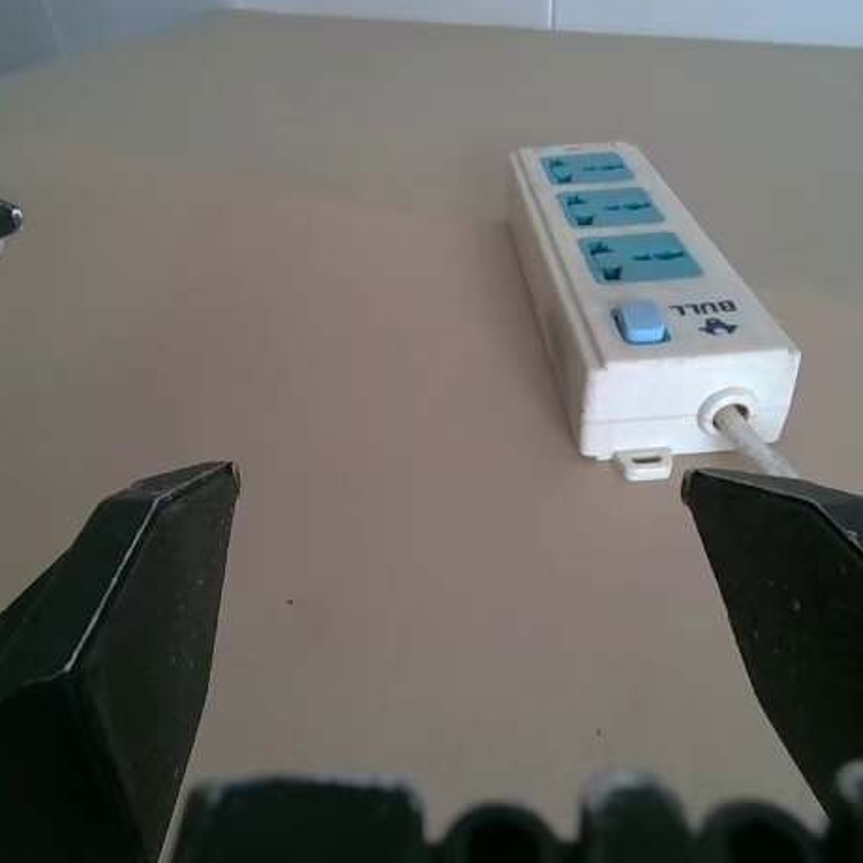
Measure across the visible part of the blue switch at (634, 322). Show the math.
True size: about 1.4 cm
Edges: (616, 322), (665, 322)
Size in pixels = 665 - 616 = 49 px
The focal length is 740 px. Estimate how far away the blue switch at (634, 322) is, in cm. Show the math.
Distance = focal length * true size / size in pixels = 740 * 1.4 / 49 = 21.1 cm
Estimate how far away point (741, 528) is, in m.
0.088
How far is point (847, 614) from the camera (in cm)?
6.9
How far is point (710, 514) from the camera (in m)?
0.096
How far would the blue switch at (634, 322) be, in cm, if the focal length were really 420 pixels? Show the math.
Distance = focal length * true size / size in pixels = 420 * 1.4 / 49 = 12.0 cm
